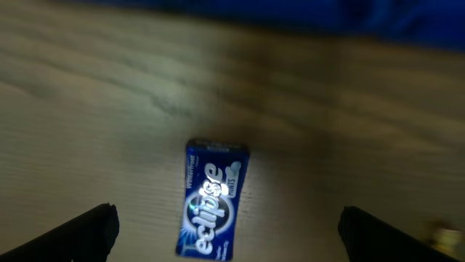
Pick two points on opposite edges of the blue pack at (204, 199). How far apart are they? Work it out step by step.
Physical size ≈ 3.2 cm
Edges: (185, 197), (238, 203)
Apparent size = √((238 - 185)² + (203 - 197)²) = 53 px
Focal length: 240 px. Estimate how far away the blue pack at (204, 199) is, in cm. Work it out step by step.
Depth = focal length · physical size / apparent size = 240 · 3.2 / 53 = 14.5 cm
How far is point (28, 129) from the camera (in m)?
0.161
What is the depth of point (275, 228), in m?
0.176
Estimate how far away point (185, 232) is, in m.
0.146
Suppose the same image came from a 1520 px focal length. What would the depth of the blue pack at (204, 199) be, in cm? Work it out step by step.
Depth = focal length · physical size / apparent size = 1520 · 3.2 / 53 = 91.8 cm
